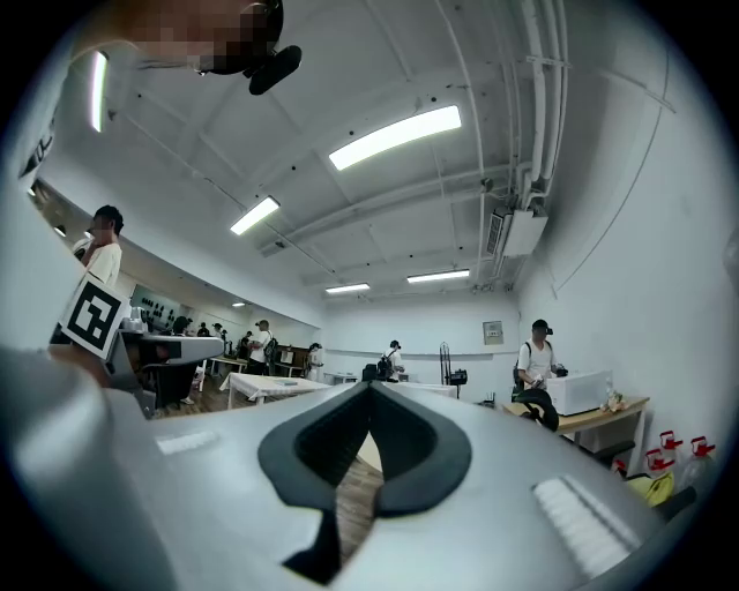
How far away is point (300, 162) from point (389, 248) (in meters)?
2.381

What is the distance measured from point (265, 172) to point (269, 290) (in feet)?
9.607

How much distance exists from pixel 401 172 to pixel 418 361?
14.133ft

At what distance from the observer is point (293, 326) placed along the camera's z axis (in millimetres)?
6787

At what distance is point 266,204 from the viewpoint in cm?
194.7

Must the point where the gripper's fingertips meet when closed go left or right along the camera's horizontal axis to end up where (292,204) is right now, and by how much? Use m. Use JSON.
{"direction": "left", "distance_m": 1.408}

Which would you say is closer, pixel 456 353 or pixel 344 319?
pixel 456 353

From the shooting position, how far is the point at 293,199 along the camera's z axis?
2.735 metres

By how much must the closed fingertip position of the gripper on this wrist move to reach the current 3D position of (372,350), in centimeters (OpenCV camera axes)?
(9.7, 161.6, 497.1)

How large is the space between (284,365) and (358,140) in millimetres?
6195

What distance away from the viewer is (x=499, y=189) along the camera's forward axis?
185.1cm

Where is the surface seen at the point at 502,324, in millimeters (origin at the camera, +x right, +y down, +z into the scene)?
(3369, 761, 3731)

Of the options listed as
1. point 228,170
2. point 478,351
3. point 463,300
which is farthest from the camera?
point 463,300

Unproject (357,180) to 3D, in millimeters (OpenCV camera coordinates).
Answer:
(-181, -1731, 2354)

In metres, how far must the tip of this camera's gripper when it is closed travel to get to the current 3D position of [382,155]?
2.666

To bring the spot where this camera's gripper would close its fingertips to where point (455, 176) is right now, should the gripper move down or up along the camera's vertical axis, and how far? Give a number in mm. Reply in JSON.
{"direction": "up", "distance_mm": 1656}

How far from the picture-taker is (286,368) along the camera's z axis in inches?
218.53

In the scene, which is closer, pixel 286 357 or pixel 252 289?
pixel 252 289

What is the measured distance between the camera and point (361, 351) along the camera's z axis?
5.211 metres

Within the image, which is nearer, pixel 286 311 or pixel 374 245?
pixel 374 245

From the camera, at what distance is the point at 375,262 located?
422.0 centimetres

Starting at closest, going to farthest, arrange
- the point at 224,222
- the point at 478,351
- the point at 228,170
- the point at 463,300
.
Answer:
1. the point at 228,170
2. the point at 224,222
3. the point at 478,351
4. the point at 463,300

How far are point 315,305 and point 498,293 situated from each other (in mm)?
5518

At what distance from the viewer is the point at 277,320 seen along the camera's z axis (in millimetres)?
7419

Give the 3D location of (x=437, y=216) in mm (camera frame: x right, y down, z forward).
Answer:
(1176, -1365, 2762)

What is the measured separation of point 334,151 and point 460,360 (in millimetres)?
4767

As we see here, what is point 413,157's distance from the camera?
6.315 feet
